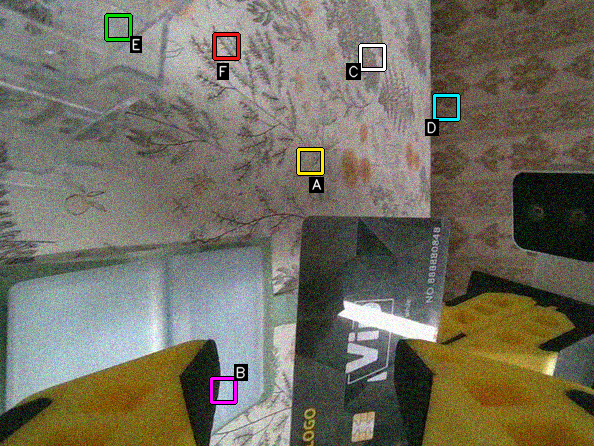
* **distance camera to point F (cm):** 21
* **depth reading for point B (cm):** 20
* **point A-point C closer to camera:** point A
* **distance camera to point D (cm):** 70
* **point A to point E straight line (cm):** 17
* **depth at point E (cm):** 15
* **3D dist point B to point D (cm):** 68
